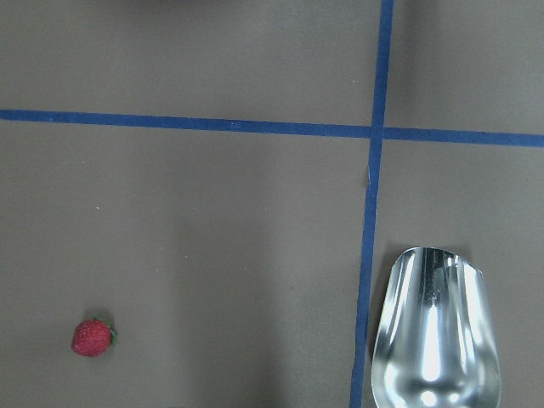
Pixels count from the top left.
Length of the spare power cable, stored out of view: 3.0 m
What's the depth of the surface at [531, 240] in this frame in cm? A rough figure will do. 33 centimetres
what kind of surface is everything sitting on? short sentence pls Everything is on a flat, plain grey surface marked with crossing blue lines.
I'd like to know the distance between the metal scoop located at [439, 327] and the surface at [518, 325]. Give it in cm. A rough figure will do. 7 centimetres
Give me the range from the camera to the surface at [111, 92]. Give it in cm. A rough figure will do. 35 centimetres
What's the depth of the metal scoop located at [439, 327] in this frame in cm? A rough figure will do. 32 centimetres
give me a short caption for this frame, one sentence A shiny metal object and a small red strawberry-like item sit apart on a grey surface crossed by blue lines.
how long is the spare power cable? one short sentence The spare power cable is 3.0 m long.
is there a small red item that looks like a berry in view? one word Yes
